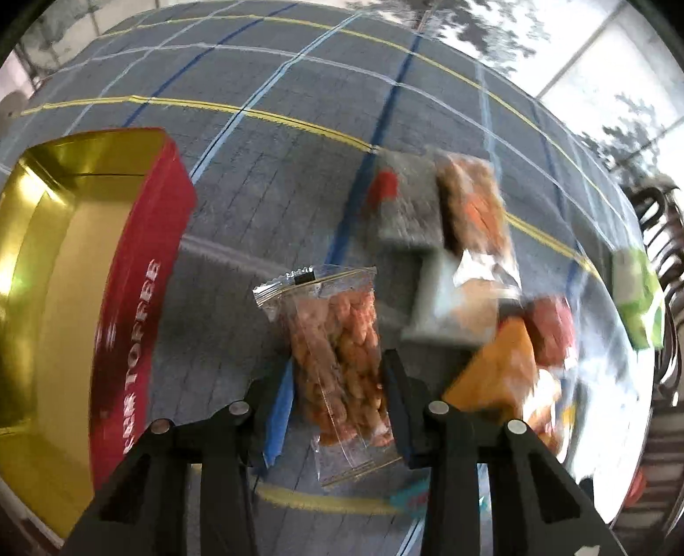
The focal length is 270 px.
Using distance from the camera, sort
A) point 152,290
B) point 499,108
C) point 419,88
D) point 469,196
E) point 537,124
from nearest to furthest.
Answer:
1. point 152,290
2. point 469,196
3. point 419,88
4. point 499,108
5. point 537,124

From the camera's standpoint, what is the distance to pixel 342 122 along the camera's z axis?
0.18 meters

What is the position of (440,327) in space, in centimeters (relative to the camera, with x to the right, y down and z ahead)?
(5.2, 2.6, 13.5)

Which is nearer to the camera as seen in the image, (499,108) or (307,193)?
(307,193)

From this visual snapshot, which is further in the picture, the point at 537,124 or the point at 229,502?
the point at 537,124

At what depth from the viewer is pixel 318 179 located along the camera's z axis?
0.533 feet

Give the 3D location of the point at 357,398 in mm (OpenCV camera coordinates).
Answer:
(7, 53, 110)

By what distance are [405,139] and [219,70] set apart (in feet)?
0.62

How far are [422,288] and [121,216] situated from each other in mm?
193

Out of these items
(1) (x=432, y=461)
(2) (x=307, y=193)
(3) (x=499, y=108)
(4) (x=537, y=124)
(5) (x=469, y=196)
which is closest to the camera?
(1) (x=432, y=461)

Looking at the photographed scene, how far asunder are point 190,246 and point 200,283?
0.075 feet

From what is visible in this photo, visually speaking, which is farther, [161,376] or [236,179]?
[236,179]

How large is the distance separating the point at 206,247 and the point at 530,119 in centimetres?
43.3

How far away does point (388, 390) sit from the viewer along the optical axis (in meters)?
0.10

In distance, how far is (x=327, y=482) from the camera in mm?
112

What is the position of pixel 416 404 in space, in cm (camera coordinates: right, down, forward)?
(2.5, 4.1, 8.0)

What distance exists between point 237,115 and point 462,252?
184 millimetres

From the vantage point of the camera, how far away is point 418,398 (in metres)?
0.08

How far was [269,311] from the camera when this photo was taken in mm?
121

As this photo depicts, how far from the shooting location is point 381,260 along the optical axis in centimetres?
15.5

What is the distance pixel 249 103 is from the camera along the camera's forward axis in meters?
0.17

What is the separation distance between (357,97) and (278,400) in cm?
22.9

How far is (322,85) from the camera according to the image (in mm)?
193
